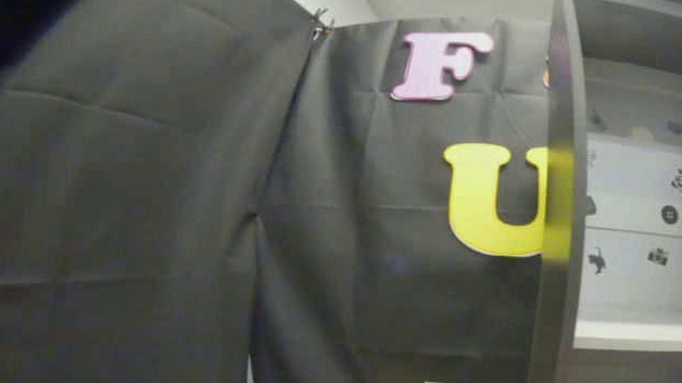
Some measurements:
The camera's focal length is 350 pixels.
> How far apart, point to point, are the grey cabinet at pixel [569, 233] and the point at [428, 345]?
64.7 cm
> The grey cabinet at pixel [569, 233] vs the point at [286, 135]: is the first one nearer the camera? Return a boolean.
true
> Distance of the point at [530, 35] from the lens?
94.5 cm
